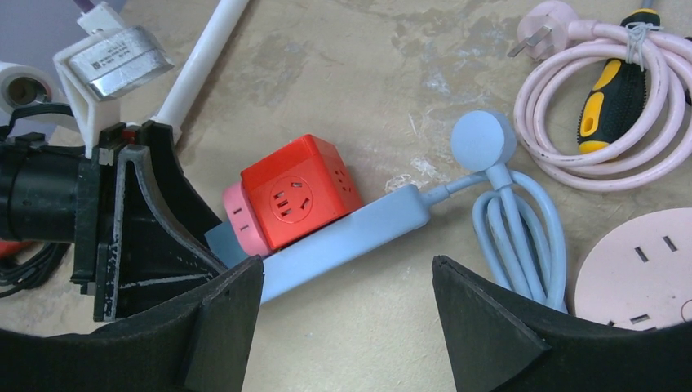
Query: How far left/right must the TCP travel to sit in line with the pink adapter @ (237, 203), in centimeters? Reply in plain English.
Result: In the left-right direction, the pink adapter @ (237, 203) is displaced from the claw by 7.7 centimeters to the left.
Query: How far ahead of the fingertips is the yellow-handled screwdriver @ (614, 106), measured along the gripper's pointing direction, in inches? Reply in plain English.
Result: Looking down the gripper's axis, the fingertips are behind the yellow-handled screwdriver @ (614, 106) by 3.8 inches.
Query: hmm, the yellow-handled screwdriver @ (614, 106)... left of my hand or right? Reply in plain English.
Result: In this image, the yellow-handled screwdriver @ (614, 106) sits on the gripper's right.
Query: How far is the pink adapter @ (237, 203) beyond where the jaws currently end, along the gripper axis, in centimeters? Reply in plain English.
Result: Moving straight along its axis, the tool tip reaches the level of the pink adapter @ (237, 203) after 8.3 centimeters.
